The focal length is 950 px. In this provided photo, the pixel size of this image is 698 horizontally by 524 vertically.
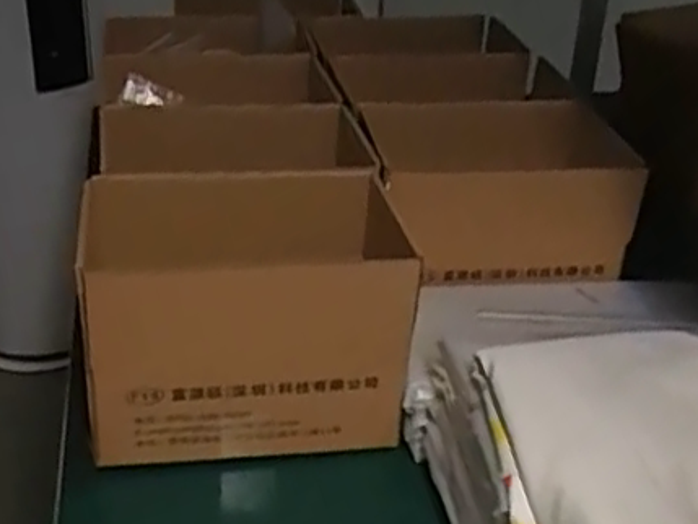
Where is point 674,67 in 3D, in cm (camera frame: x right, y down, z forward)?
(39.8, -23.8, 117.8)

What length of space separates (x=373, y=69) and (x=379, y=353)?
1.579ft

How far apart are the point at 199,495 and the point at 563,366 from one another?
340mm

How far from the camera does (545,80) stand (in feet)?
3.73

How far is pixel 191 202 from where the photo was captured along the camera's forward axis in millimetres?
870

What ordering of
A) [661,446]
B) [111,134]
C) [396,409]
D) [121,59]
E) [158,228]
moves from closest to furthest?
1. [661,446]
2. [396,409]
3. [158,228]
4. [111,134]
5. [121,59]

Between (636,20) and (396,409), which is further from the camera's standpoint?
(636,20)

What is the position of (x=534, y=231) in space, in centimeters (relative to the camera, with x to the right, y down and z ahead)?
(17.6, -2.9, 91.0)

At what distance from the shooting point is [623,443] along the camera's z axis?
1.933 feet

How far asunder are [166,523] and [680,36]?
2.697 feet

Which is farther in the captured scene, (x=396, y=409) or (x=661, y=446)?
(x=396, y=409)

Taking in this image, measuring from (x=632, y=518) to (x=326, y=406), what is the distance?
0.938 ft

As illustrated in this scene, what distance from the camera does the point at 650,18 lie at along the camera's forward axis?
1164 mm

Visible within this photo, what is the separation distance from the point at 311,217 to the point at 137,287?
259mm

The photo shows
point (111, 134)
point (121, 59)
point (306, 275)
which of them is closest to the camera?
point (306, 275)

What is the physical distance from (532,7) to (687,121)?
418 millimetres

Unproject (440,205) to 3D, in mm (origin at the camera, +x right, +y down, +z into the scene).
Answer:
(84, -52, 882)

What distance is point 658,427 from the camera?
59.5 centimetres

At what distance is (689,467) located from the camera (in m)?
0.58

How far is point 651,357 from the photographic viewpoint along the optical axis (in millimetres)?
637

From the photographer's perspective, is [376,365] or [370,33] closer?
[376,365]

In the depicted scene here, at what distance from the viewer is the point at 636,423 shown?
1.963 ft

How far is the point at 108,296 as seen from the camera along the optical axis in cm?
69.3
